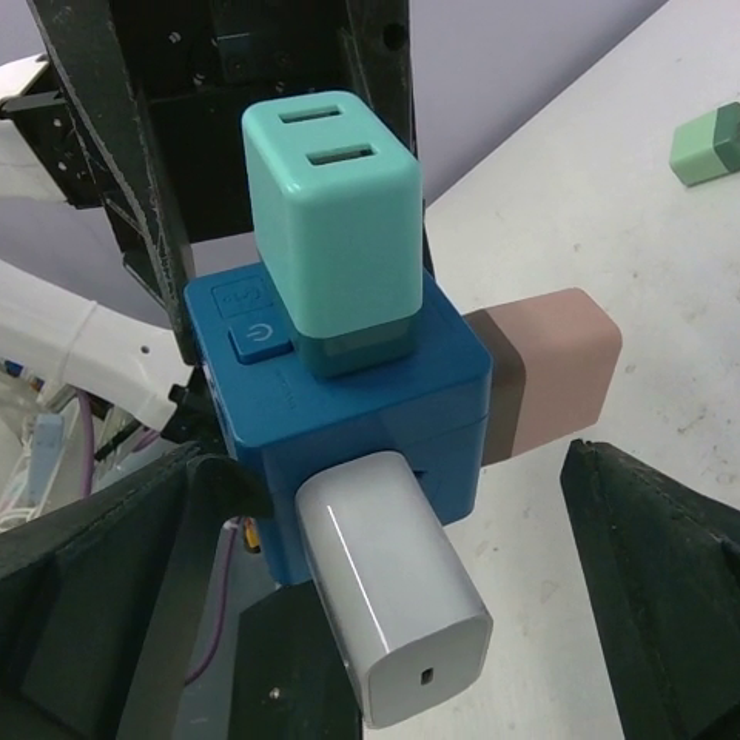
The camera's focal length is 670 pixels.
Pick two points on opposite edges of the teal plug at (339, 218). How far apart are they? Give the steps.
Real size ≈ 5.5 cm
Edges: (322, 92), (361, 369)
Size in pixels = √((361 - 322)² + (369 - 92)²) = 280 px
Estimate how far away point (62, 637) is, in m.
0.08
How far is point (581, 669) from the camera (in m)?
0.33
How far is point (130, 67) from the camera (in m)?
0.19
